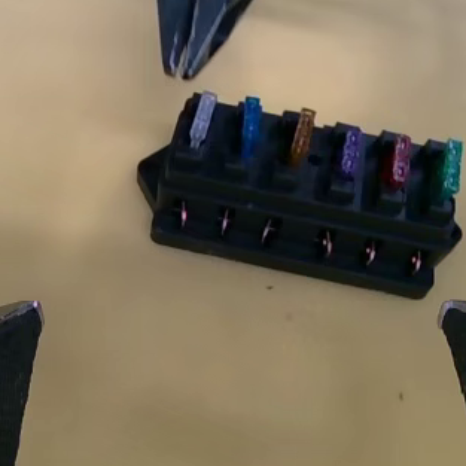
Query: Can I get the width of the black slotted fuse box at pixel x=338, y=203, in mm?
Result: Just about 53 millimeters.
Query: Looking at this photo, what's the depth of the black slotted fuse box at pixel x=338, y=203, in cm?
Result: 19.0 centimeters from the camera.
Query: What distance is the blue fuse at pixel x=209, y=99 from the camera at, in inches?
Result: 7.9 inches.
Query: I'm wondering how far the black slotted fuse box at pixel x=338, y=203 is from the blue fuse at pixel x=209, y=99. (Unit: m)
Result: Around 0.057 meters, point to point.
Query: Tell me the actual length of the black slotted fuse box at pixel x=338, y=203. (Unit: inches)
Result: Around 4.4 inches, longest side.
